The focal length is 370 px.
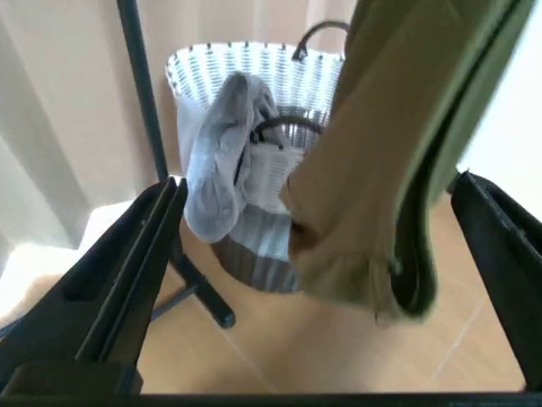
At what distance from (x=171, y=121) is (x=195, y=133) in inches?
15.58

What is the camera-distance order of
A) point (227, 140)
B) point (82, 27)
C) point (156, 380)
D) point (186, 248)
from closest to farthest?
point (227, 140), point (82, 27), point (156, 380), point (186, 248)

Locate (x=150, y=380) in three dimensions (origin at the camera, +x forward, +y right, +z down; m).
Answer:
(0.733, -0.236, 0.348)

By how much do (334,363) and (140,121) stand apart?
67.0cm

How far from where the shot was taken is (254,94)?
452 millimetres

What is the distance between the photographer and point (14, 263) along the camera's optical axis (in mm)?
809

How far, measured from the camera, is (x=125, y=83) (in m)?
0.722

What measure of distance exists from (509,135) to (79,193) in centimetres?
109.8

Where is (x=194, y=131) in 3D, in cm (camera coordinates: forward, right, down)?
(49.8, -10.2, -9.7)

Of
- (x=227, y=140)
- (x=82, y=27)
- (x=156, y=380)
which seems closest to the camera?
(x=227, y=140)

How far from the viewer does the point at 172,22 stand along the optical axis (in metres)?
0.712

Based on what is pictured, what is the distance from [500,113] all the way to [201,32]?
2.634ft

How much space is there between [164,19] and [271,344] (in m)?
0.691

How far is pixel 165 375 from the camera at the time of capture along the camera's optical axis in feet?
2.441

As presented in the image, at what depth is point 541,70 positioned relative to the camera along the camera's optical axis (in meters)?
0.843

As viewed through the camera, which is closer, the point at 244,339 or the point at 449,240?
the point at 244,339

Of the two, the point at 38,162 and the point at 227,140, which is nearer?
the point at 227,140

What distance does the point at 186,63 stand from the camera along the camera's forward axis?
2.289 ft

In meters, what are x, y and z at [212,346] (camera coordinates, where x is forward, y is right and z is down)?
(0.787, -0.123, 0.303)

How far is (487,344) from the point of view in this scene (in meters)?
0.846

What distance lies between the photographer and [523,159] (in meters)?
0.969

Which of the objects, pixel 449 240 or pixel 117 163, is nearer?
pixel 117 163

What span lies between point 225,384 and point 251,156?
484 mm
